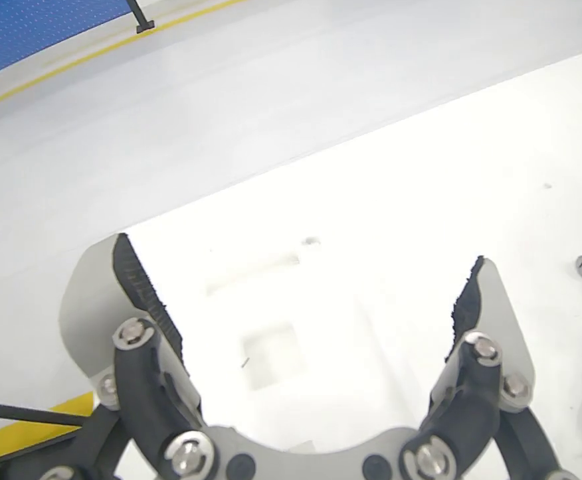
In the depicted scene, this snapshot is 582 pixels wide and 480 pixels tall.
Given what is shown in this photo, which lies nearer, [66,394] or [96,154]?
[66,394]

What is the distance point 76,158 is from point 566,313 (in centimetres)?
207.2

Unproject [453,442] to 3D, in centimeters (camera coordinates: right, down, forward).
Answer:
(3.4, 4.2, 6.1)

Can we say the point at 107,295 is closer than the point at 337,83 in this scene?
Yes

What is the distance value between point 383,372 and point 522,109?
0.408 metres

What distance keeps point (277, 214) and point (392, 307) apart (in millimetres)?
165

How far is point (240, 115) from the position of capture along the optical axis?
1.613m

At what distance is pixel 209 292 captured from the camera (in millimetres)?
304

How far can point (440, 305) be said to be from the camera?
0.938ft

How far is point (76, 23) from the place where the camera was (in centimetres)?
221.8

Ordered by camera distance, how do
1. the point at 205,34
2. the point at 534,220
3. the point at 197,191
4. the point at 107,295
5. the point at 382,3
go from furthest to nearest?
the point at 205,34 → the point at 382,3 → the point at 197,191 → the point at 534,220 → the point at 107,295

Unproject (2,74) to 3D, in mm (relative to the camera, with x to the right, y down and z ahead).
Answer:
(-2124, -1215, 2327)

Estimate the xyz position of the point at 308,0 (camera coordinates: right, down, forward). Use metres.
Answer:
(0.117, -1.628, 2.129)

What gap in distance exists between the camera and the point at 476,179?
0.357 m

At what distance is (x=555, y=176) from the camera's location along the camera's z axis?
1.104 feet

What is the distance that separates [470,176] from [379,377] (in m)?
0.265

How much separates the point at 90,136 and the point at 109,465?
2115 mm

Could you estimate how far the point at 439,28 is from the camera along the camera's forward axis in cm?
168.2

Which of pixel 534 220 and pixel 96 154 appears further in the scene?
pixel 96 154

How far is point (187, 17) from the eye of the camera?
2.344 meters

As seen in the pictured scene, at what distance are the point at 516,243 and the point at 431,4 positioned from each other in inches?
86.05

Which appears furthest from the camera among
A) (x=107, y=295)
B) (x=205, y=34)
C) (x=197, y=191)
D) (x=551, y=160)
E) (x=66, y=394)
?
(x=205, y=34)

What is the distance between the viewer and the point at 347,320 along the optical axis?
25.6cm
